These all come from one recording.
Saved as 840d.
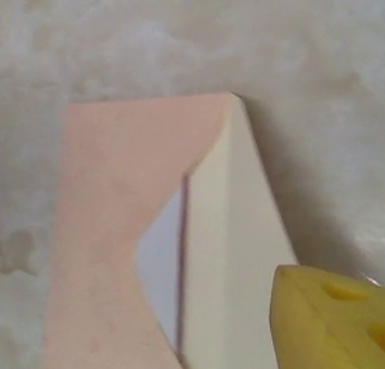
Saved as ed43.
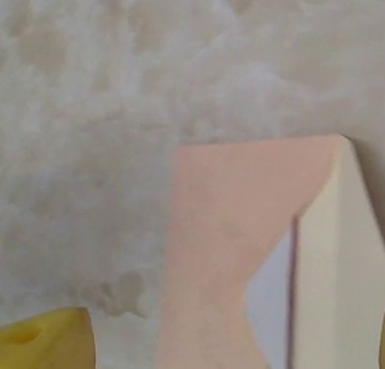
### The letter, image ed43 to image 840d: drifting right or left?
Left.

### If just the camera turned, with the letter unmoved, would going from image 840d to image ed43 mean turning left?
Yes.

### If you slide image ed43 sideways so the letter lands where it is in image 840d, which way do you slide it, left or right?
Left.

